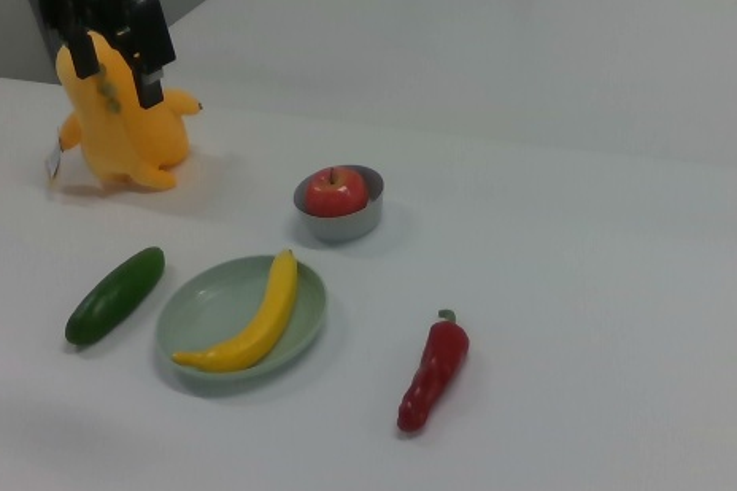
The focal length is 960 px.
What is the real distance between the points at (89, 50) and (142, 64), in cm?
10.2
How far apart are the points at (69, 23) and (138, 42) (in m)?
0.091
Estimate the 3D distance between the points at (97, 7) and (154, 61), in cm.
6.6
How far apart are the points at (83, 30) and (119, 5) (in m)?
0.101
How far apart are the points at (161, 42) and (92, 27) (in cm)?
7.0
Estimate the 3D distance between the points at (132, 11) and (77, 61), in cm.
13.5
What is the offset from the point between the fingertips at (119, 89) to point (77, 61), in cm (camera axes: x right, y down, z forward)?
-4.1, -2.6, 0.6
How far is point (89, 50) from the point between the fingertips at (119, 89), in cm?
5.0
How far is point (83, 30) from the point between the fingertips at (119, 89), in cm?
6.3
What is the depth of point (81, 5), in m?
0.815
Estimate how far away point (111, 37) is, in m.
0.798
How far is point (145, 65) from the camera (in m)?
0.793
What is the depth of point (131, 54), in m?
0.803
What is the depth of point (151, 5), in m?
0.778
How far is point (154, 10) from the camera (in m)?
0.781
